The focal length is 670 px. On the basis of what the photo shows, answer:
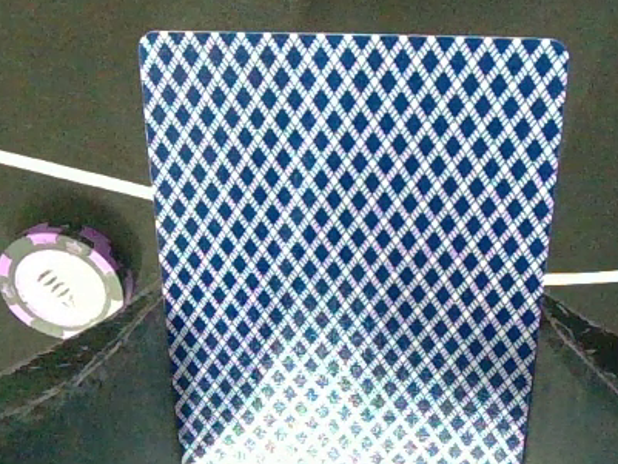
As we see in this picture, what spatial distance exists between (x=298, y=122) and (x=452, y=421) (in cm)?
5.8

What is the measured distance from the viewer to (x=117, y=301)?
0.213m

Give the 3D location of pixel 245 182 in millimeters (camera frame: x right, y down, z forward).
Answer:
(-10, -8, 105)

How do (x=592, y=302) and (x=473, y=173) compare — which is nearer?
(x=473, y=173)

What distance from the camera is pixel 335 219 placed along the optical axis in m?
0.105

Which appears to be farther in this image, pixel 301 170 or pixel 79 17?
pixel 79 17

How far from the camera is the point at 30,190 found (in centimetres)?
20.6

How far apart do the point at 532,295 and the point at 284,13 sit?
104 mm

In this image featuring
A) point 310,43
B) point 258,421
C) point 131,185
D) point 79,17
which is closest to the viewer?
point 310,43

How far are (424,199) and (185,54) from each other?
42mm

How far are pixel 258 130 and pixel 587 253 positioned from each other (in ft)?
0.445

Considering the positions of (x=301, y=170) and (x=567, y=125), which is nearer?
(x=301, y=170)

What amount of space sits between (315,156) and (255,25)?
3.38 inches

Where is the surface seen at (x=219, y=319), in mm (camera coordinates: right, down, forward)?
(-15, 15, 115)

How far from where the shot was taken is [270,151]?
10.2 cm

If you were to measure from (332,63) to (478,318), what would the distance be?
1.84 inches

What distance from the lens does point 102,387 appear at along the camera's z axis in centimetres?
9.0

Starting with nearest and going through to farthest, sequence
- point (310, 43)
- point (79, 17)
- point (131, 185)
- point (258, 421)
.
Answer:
point (310, 43) → point (258, 421) → point (79, 17) → point (131, 185)

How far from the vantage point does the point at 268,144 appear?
0.102 meters

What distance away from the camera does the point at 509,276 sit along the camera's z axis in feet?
0.340

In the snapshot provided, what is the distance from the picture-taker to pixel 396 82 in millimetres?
96

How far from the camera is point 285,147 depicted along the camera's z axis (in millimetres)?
102

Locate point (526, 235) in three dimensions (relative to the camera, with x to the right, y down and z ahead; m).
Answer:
(0.034, 0.000, 0.101)
